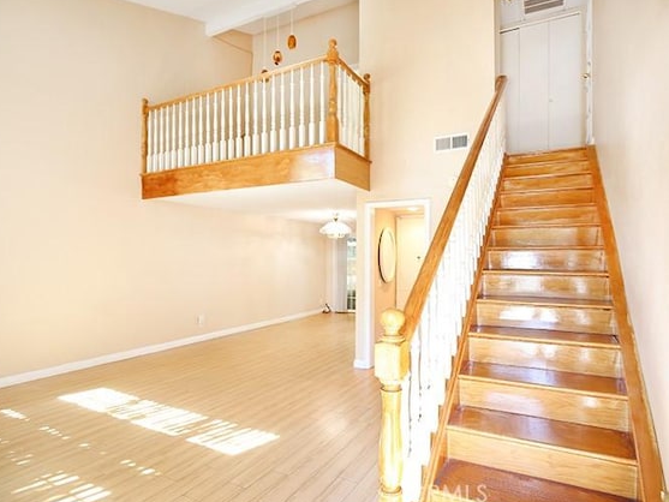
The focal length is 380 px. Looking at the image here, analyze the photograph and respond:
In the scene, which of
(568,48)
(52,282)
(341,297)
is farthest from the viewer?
(341,297)

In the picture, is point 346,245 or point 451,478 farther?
point 346,245

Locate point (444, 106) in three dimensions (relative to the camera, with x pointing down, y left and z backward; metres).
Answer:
(-1.70, -1.30, -4.40)

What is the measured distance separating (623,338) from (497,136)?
240cm

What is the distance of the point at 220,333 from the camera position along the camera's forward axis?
21.2 feet

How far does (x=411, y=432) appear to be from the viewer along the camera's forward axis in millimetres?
1650

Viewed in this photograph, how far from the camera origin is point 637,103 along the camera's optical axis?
202 centimetres

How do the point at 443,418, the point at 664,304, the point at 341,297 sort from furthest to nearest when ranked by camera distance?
the point at 341,297 > the point at 443,418 > the point at 664,304

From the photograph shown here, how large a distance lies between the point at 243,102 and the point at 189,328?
11.6ft

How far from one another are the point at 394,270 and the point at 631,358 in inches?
147

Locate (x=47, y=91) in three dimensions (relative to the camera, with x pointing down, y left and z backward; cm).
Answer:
(-184, 331, -438)

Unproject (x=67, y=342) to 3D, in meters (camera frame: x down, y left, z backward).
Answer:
(1.10, 3.20, -4.54)

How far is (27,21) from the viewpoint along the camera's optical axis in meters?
4.21

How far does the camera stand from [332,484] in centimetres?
229

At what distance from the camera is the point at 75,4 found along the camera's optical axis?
15.1 ft

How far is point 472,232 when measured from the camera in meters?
2.69

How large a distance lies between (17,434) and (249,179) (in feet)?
10.2

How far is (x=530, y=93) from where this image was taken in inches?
215

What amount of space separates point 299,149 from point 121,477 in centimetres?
323

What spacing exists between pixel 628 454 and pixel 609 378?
512mm

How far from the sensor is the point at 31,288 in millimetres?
4245

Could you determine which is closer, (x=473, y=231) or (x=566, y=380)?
(x=566, y=380)

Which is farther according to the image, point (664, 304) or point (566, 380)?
point (566, 380)
